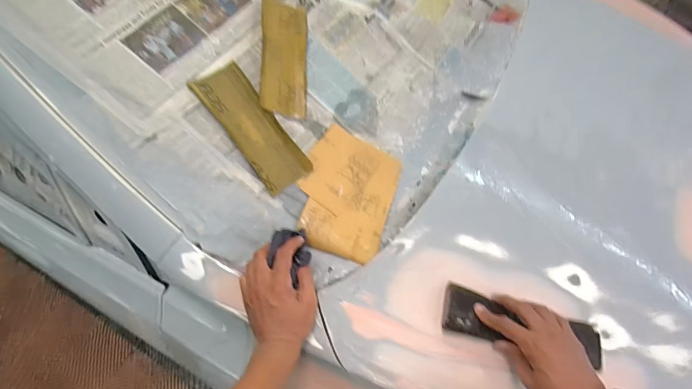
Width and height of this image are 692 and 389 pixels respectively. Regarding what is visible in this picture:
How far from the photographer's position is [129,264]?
61.1cm

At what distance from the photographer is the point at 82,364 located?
136.4cm

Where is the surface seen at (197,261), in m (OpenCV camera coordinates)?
(-0.222, 0.099, 0.526)

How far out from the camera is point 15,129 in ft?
1.758

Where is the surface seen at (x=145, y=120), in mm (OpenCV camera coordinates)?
(-309, -114, 542)

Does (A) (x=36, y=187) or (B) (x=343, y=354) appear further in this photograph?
(A) (x=36, y=187)

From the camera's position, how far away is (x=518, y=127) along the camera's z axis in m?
0.718

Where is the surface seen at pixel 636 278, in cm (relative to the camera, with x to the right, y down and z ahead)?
(48.4, 14.0, 58.8)

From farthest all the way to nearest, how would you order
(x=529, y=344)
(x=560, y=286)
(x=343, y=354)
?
(x=560, y=286), (x=343, y=354), (x=529, y=344)

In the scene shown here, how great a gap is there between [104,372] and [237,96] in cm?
136.6

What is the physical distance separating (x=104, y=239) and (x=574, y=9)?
1.271 metres

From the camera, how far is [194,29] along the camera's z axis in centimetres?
59.6

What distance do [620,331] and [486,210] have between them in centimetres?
27.2

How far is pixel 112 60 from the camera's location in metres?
0.545

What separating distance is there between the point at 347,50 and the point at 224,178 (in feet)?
1.176

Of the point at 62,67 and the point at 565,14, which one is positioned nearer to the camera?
the point at 62,67

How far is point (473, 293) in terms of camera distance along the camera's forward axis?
0.544m

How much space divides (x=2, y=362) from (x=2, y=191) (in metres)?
1.212

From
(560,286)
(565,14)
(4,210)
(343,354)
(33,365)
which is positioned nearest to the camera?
(343,354)

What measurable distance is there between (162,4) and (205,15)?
0.068 meters

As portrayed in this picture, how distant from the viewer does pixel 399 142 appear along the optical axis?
0.699m

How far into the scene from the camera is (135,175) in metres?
0.526

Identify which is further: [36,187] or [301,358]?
[36,187]
